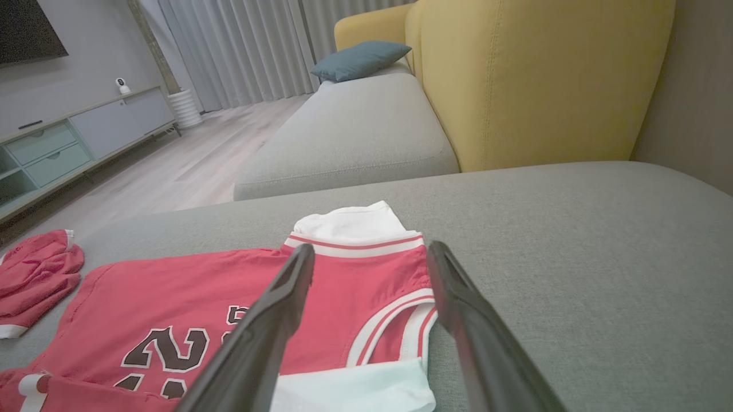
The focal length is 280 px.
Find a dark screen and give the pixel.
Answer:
(29,29)

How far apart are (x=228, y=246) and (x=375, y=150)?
40.1 cm

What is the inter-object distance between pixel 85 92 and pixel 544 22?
336.7 centimetres

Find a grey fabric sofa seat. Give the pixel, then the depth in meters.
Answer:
(572, 241), 0.284 meters

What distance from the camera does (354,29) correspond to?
2.456 m

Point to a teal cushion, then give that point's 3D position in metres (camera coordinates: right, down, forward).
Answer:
[361,58], at (-0.032, -0.946, 1.551)

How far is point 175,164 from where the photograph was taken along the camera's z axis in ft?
6.870

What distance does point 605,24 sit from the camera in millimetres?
399

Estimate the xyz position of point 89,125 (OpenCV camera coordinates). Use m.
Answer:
(-2.027, -0.757, 1.973)

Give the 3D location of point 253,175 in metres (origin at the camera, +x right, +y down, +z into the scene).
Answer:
(-0.279, -0.132, 0.693)

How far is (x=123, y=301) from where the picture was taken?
1.025ft

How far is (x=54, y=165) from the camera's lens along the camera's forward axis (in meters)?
1.747

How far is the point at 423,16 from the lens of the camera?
1.206 m

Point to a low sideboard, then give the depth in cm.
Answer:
(86, 131), 194.9 cm

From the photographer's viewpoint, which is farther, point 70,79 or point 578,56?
point 70,79

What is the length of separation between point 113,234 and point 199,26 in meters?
3.938

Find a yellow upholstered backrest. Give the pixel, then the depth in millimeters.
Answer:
(543, 75), 448 millimeters

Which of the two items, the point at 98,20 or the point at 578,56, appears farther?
the point at 98,20

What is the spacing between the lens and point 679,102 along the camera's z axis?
423 mm

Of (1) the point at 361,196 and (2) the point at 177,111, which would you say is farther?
(2) the point at 177,111

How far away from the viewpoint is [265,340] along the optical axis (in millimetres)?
70

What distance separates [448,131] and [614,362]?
66.4 cm
